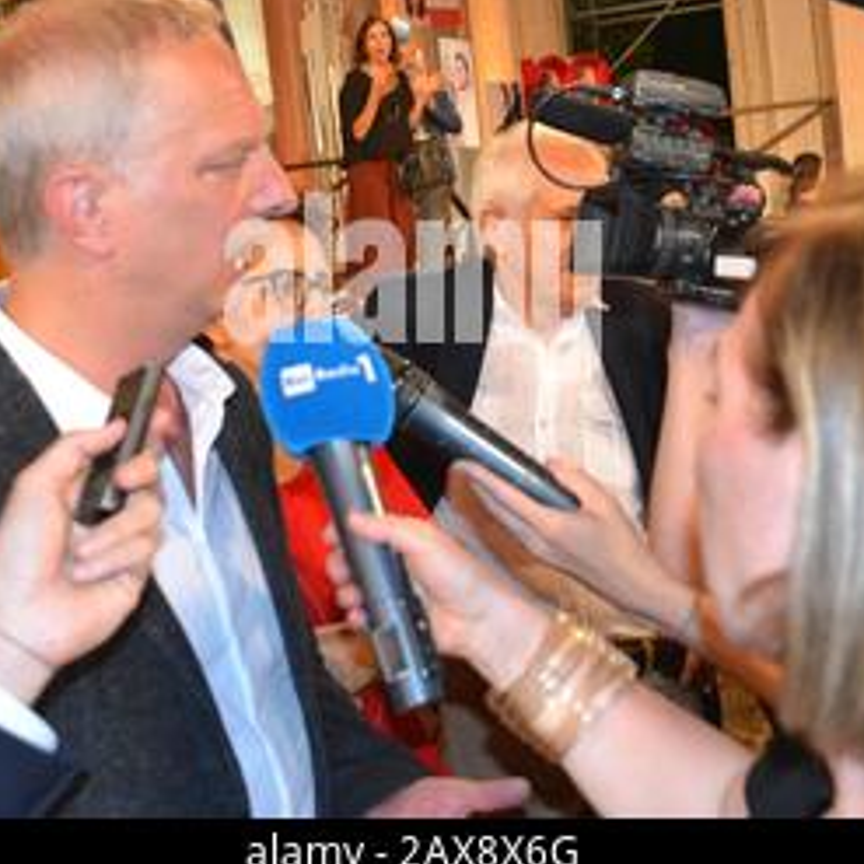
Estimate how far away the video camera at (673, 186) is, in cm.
168.0
